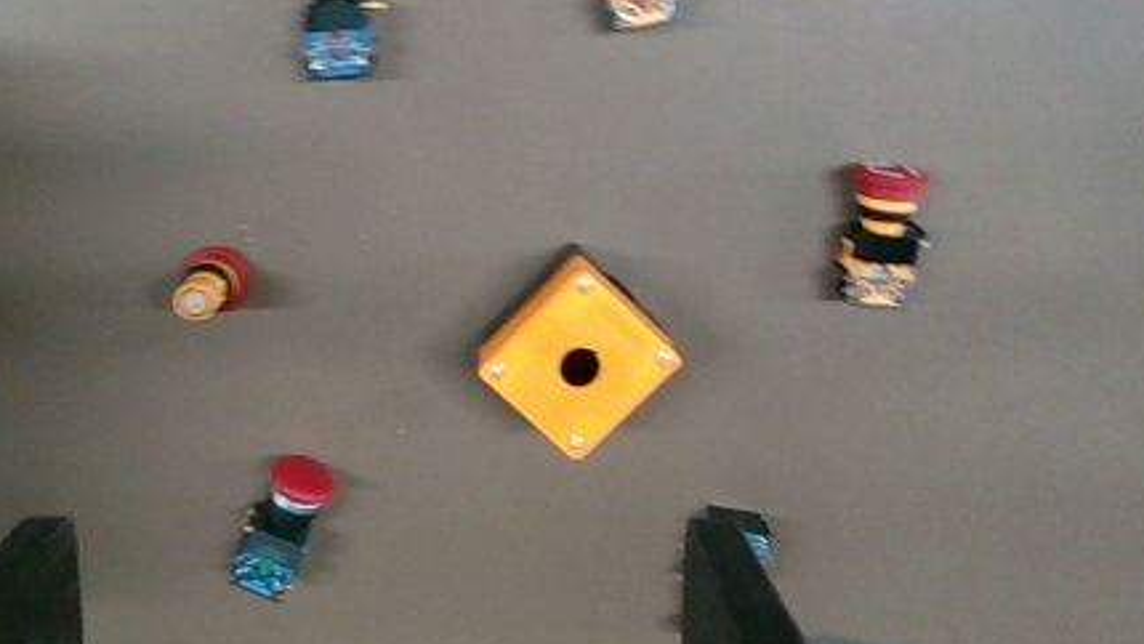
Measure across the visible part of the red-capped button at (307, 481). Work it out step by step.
True size: about 3.6 cm
Opposite edges: (271, 473), (333, 488)
Size in the image = sqrt((333 - 271)^2 + (488 - 473)^2) = 64 px
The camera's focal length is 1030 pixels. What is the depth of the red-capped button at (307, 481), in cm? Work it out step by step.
Distance from the camera = focal length * true size / size in the image = 1030 * 3.6 / 64 = 57.9 cm
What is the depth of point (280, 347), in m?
0.59
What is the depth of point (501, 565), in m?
0.62
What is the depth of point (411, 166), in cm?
57.1
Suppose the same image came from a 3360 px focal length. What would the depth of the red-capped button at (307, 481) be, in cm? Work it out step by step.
Distance from the camera = focal length * true size / size in the image = 3360 * 3.6 / 64 = 189.0 cm
